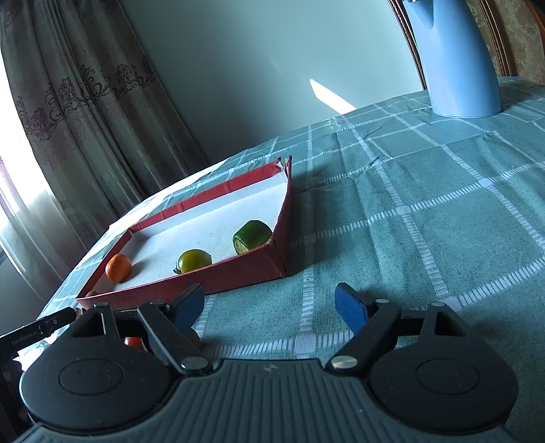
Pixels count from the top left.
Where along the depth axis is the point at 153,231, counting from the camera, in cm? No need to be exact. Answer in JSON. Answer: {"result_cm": 42}
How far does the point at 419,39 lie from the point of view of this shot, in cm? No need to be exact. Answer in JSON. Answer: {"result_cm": 29}
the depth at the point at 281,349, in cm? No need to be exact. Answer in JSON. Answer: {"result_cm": 14}
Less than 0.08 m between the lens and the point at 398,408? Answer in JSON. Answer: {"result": true}
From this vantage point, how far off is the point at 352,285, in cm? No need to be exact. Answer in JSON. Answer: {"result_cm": 16}
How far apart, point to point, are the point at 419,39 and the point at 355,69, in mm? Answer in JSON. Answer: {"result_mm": 651}
